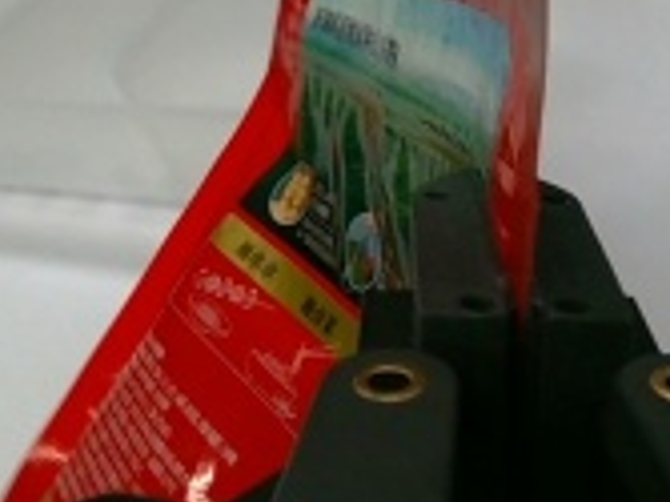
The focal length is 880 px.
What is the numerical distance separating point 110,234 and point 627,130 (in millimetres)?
186

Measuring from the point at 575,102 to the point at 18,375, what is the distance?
0.205 m

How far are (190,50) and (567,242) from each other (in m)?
0.237

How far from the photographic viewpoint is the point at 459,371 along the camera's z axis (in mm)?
79

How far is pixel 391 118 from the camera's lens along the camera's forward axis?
0.445 ft

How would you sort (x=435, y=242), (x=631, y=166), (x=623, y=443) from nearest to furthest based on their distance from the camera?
(x=623, y=443), (x=435, y=242), (x=631, y=166)

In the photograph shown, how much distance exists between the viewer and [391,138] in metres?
0.136

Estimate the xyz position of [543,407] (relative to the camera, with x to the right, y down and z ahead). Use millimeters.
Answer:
(19, 14, 79)

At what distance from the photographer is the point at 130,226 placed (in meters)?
0.324

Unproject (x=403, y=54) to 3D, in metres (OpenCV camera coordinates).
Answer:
(0.011, -0.030, 0.130)

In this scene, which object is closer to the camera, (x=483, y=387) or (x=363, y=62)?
(x=483, y=387)

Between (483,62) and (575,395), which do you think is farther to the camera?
(483,62)

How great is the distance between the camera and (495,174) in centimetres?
9.9

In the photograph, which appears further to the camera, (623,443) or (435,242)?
(435,242)

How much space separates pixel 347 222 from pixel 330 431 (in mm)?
90

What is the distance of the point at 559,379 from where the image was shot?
7.8 cm

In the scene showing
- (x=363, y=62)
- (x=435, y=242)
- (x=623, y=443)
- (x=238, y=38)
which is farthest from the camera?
(x=238, y=38)

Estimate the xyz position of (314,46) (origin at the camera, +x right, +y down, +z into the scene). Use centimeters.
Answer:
(-0.3, -3.8, 16.2)

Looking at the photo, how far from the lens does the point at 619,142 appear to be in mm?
276

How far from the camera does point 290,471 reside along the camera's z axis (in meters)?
0.063

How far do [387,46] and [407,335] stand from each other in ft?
0.211

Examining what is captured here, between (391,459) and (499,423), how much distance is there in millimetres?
20

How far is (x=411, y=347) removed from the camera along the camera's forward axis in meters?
0.083
